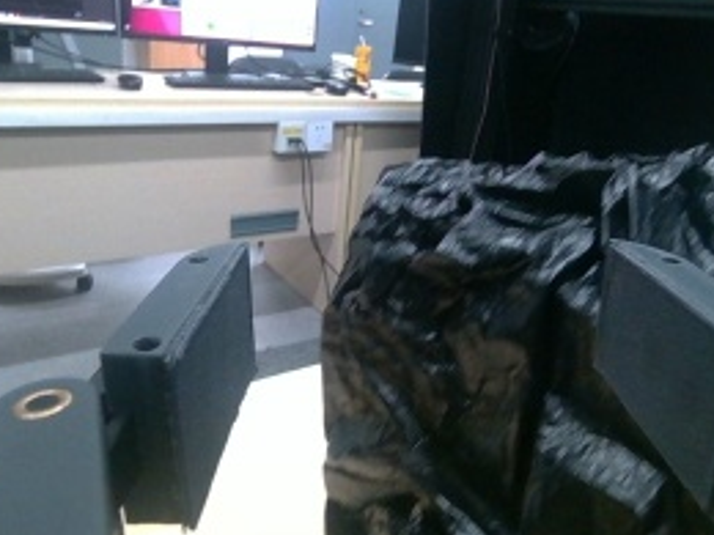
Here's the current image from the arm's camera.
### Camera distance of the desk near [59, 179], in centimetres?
138.7 centimetres

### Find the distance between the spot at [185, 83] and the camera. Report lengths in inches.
64.8 inches

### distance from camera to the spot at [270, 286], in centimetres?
217.0 centimetres

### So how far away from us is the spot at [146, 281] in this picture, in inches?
83.0 inches

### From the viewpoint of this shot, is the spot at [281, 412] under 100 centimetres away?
Yes

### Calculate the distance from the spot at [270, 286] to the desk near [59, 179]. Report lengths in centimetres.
91.2 centimetres

